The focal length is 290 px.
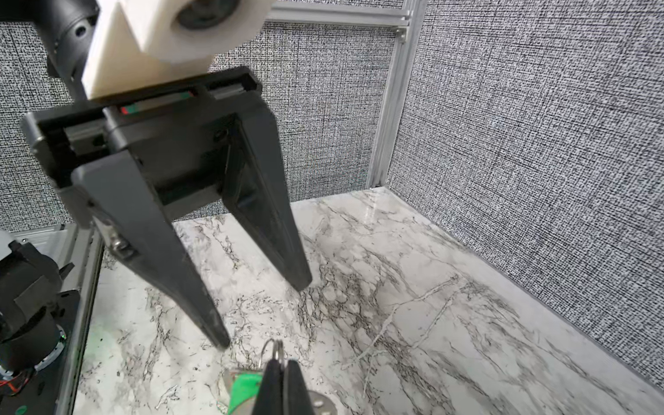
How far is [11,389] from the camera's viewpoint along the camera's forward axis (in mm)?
283

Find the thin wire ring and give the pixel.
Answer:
(277, 347)

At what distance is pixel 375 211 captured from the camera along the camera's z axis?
752 millimetres

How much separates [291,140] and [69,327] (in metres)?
0.562

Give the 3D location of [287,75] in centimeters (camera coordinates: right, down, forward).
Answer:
(-10.6, -28.1, 66.1)

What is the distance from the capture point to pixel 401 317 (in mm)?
488

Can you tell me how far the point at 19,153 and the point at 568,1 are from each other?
0.967 meters

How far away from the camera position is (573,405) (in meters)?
0.420

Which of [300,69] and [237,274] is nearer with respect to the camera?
[237,274]

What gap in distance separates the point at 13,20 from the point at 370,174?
84.0 centimetres

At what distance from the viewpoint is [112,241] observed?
103mm

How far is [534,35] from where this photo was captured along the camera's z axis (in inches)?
21.77

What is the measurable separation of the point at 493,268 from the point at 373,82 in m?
0.492

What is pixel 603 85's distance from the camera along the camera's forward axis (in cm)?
49.7

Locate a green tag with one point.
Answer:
(244,389)

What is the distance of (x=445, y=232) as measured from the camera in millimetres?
714

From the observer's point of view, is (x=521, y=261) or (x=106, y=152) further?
(x=521, y=261)

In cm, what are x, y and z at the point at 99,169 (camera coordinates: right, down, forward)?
(-8.3, -1.3, 9.3)

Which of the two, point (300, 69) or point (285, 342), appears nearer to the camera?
point (285, 342)
